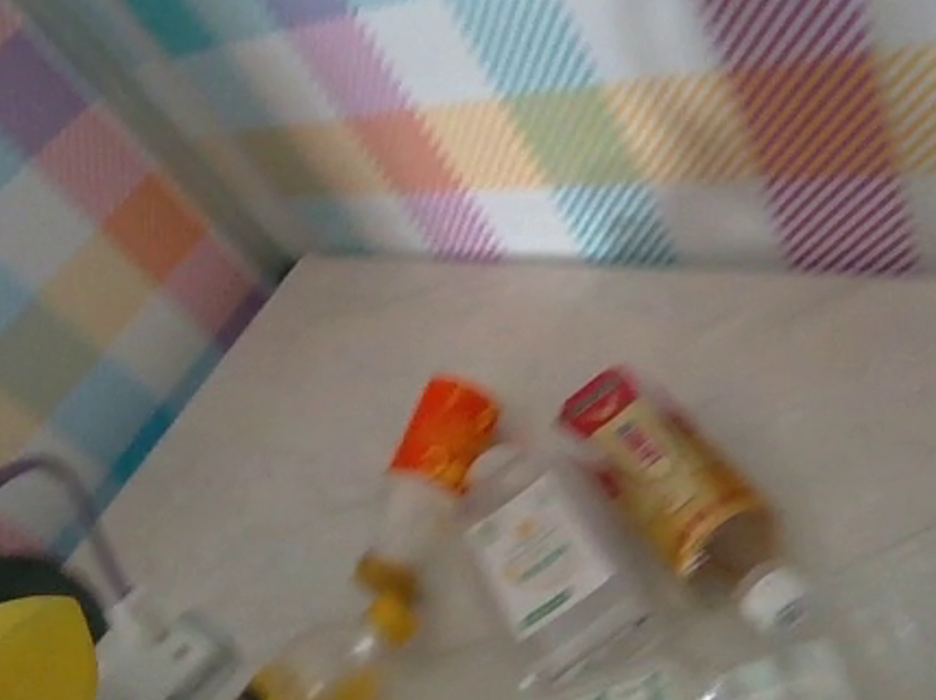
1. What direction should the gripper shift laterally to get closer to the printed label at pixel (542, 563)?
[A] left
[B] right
B
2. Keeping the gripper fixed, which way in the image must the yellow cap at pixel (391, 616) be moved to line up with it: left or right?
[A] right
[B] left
A
